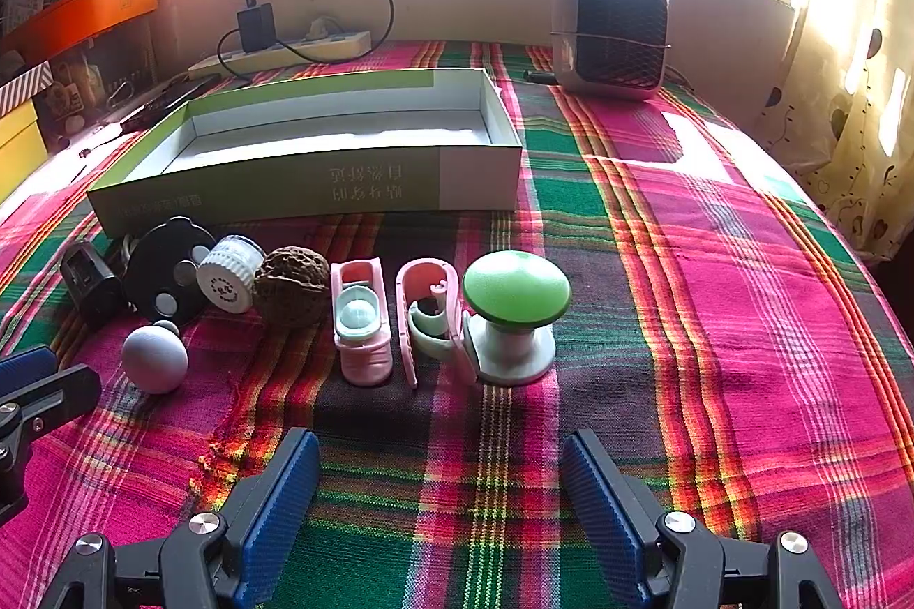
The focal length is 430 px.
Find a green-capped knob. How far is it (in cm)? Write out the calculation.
Position in the image: (515, 289)
Edges: (463, 289), (570, 289)
Size in the image = 570 − 463 = 107 px
Real size ≈ 3.3 cm
Depth = focal length × real size / size in the image = 430 × 3.3 / 107 = 13.3 cm
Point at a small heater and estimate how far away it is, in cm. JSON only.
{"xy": [608, 15], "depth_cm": 28.8}
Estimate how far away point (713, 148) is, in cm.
29.6
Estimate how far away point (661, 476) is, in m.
0.12
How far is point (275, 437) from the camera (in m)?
0.13
